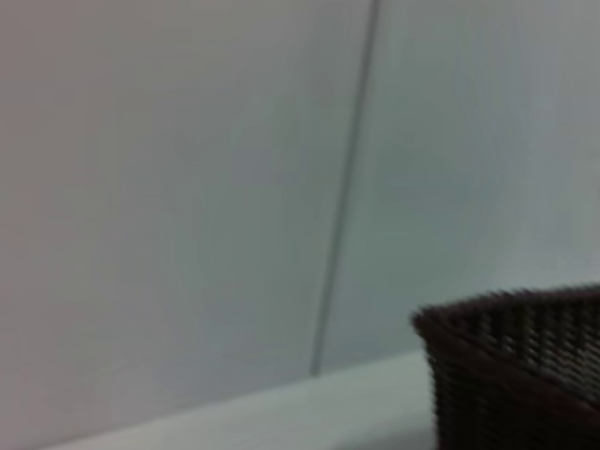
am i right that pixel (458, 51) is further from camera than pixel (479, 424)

Yes.

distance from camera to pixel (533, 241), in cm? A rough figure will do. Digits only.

78

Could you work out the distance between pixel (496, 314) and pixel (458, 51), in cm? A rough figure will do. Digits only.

22

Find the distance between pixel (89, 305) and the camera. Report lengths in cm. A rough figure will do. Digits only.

48

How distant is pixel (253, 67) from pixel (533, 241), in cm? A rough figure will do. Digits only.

41

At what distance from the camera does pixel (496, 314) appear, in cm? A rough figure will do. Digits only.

53

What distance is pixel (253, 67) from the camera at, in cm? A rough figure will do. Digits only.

50

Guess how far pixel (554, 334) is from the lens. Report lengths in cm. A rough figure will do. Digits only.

57

